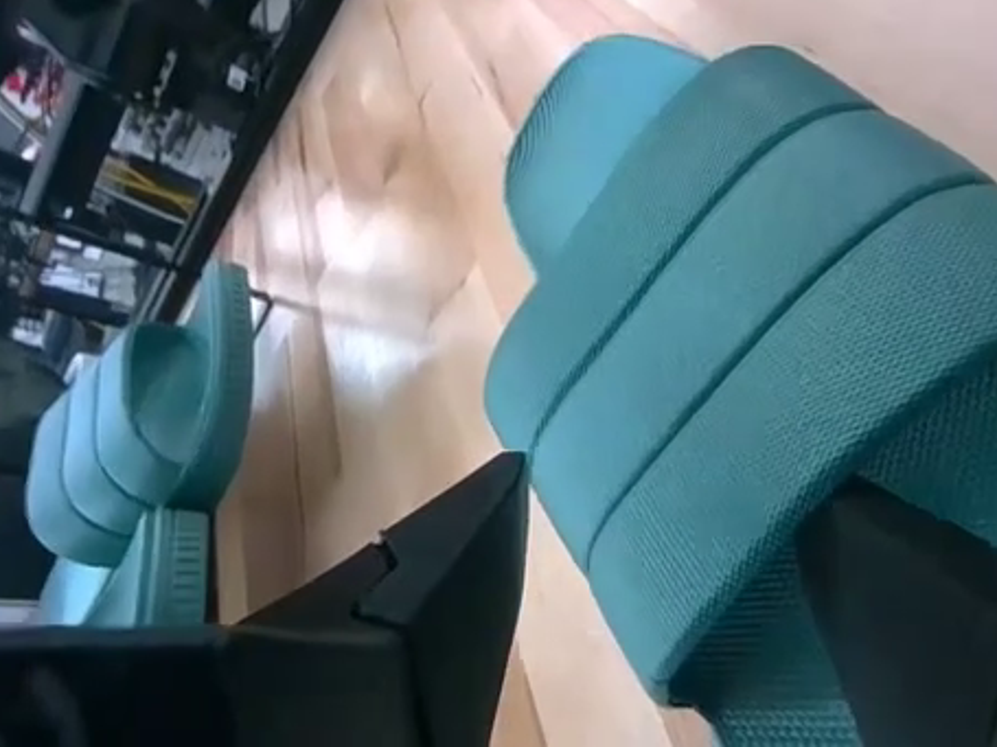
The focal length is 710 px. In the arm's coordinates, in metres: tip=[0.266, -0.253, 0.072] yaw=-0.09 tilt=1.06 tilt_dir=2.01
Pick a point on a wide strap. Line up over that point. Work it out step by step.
Wide strap: at (768, 397)
Where the gripper would land: (674, 488)
Offset right in the image ≈ 0.018 m
Offset up in the image ≈ 0.010 m
Image right, in the arm's axes = (cos(yaw), sin(yaw)) = (cos(-0.09), sin(-0.09)) = (0.996, -0.090)
Image up, in the arm's axes = (-sin(yaw), cos(yaw)) = (0.090, 0.996)
Move = offset right × image right + offset up × image up = 0.018 × (0.996, -0.090) + 0.010 × (0.090, 0.996) = (0.019, 0.008) m
Target = tip + move = (0.266, -0.253) + (0.019, 0.008) = (0.285, -0.245) m
Length of the move = √(0.019² + 0.008²) = 0.021 m
Lined up to begin with (within 0.02 m)? 0.021 ≥ 0.02, so no
